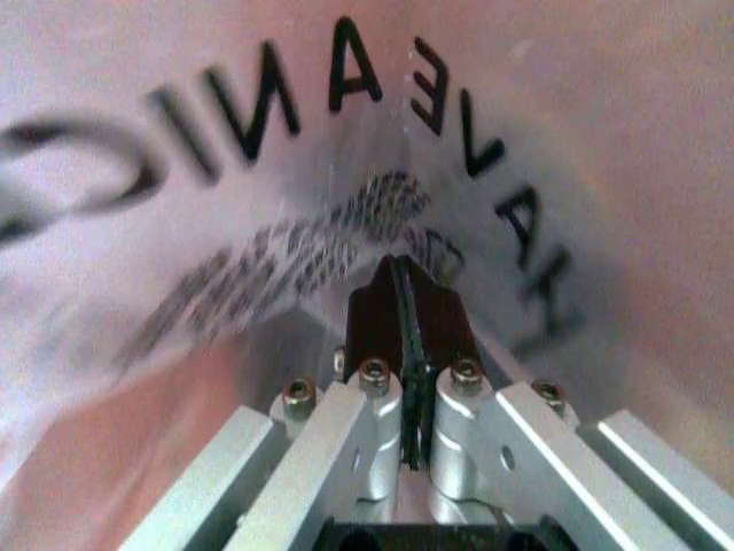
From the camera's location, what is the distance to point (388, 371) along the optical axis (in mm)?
89

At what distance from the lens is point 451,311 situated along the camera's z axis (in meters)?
0.12

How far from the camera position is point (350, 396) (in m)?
0.08
